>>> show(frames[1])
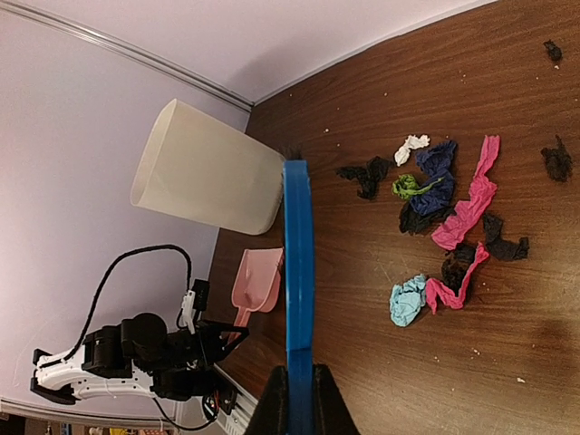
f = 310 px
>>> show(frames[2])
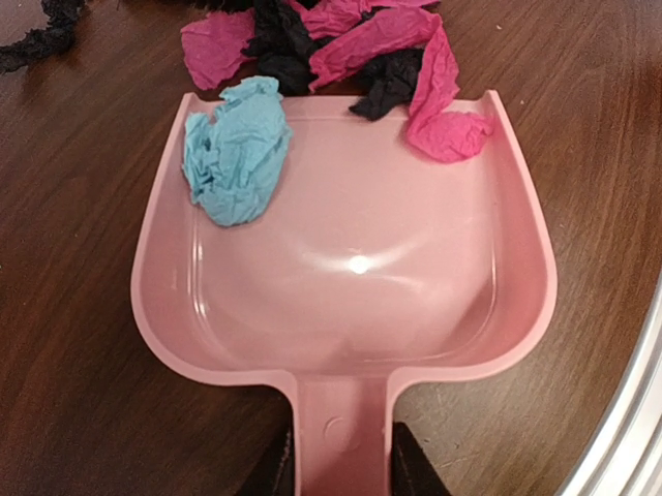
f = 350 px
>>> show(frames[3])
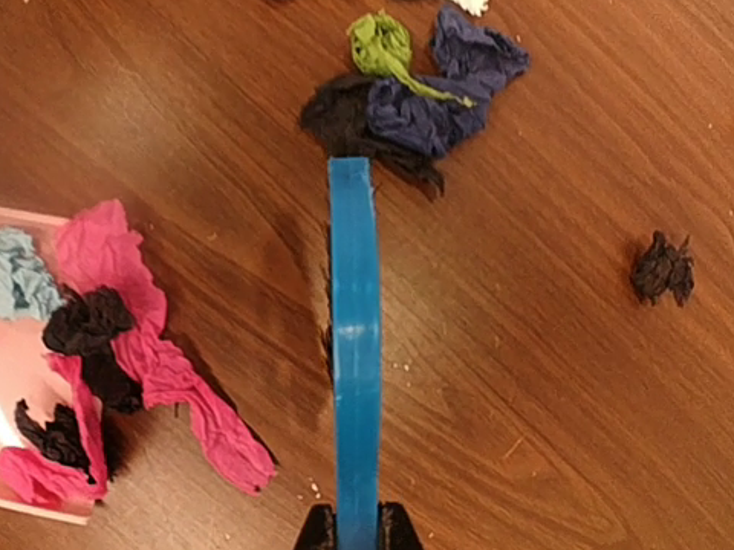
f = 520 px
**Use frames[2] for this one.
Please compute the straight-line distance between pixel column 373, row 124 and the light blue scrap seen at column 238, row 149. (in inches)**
2.3 inches.

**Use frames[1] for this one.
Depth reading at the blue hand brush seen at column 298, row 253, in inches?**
3.3 inches.

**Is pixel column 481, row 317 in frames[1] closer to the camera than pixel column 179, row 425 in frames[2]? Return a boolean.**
False

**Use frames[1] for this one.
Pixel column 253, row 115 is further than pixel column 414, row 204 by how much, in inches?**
19.7 inches.

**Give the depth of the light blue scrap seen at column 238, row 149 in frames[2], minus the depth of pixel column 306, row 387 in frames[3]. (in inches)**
-4.5 inches.

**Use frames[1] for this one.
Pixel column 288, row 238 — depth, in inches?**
3.4 inches.

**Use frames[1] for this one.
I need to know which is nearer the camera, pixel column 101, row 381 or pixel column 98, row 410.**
Pixel column 101, row 381.

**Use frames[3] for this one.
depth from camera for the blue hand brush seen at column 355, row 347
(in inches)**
3.2 inches.

